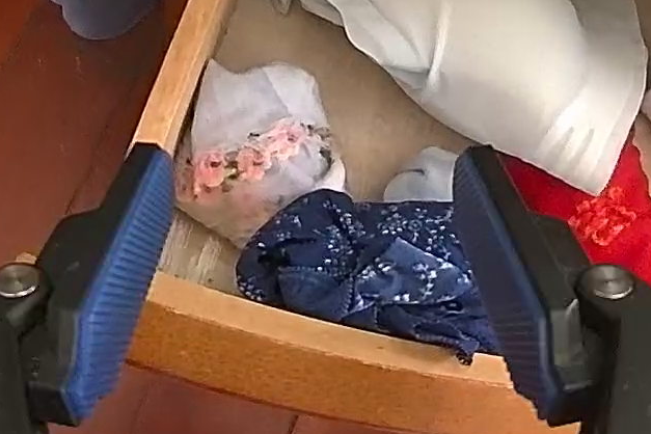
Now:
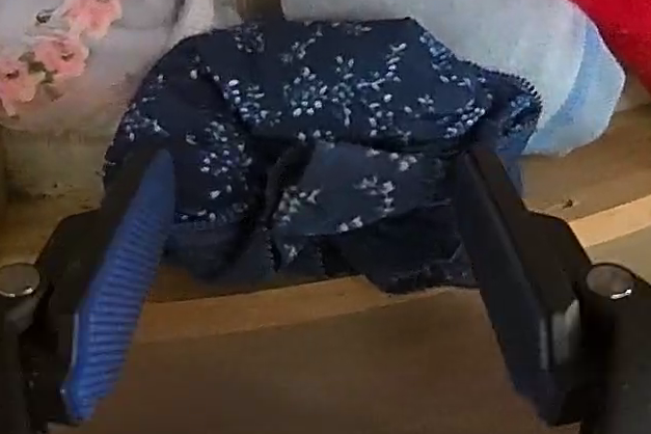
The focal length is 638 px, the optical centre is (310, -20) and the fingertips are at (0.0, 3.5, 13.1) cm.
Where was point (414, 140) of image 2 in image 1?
[453, 257]
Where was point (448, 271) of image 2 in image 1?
[460, 342]
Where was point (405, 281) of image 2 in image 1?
[428, 343]
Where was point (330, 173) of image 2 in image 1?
[399, 257]
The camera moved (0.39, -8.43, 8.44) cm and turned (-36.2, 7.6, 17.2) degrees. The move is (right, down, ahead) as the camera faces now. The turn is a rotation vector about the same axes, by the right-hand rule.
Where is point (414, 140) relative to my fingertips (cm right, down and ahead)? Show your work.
Match in image 1: (453, 257)
Lens distortion: too large to triangulate
Estimated depth ≈ 12.9 cm
Right of the camera = (x - centre x) · depth / focal length = (414 - 310) · 12.9 / 638 = 2.1 cm
Down from the camera = (y - centre y) · depth / focal length = (140 - (-20)) · 12.9 / 638 = 3.2 cm
Offset = (right, down, depth) - fingertips = (2.1, 3.2, 12.9) - (0.0, 3.5, 13.1) = (2.1, -0.3, -0.2) cm
If I closed now, would that point be between the fingertips? maybe
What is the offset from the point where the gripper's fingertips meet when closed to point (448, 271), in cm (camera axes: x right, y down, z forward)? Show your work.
Match in image 1: (460, 342)
Lens distortion: significant, but it mostly cancels in the depth
With the camera's turn undone = (460, 342) rotated by (36.2, -7.6, -17.2) degrees = (390, -132)
Disparity in y = -132 - 271 = -403 px
Pixels from centre = -132 - (-20) = -112 px
Depth = (focal length · move down - pixels from centre · move ahead) / disparity = (638 · (-8.43) - (-112) · 8.44) / (-403) = (-5378.34 - (-945.28)) / (-403) = -4433.06 / (-403) = 11.0 cm
Right of the camera ≈ 2.6 cm
Down from the camera ≈ 5.5 cm
Offset = (right, down, depth) - fingertips = (2.6, 5.5, 11.0) - (0.0, 3.5, 13.1) = (2.6, 2.0, -2.1) cm
If I closed now, would that point be between the fingertips? maybe
